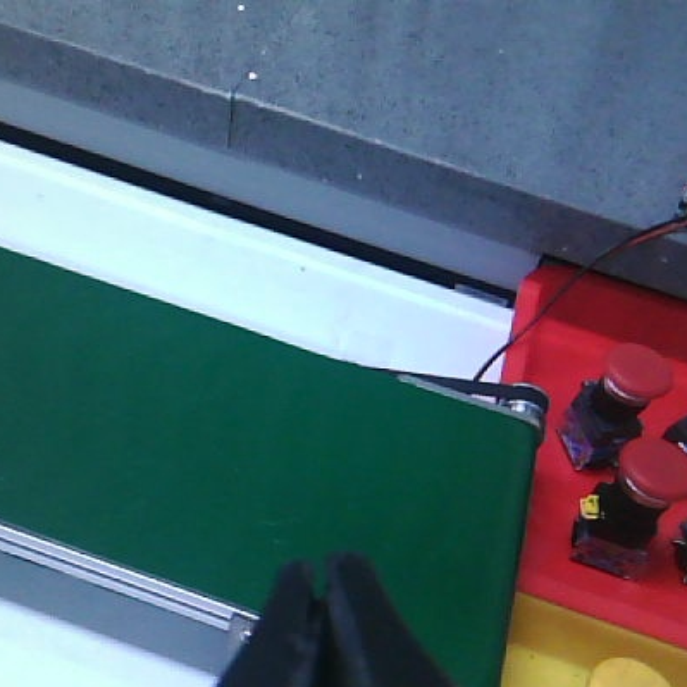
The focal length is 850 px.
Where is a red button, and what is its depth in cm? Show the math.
Location: (639, 374)
Edge pixels: (606, 358), (669, 390)
Span in pixels = √((669 - 606)² + (390 - 358)²) = 71 px
Real span ≈ 3.6 cm
Distance from the camera = focal length × real span / span in pixels = 850 × 3.6 / 71 = 43.1 cm
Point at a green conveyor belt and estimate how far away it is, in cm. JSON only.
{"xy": [100, 417], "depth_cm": 39.3}
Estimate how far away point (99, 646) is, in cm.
39.6
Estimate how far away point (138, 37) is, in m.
0.56
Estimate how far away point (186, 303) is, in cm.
54.4
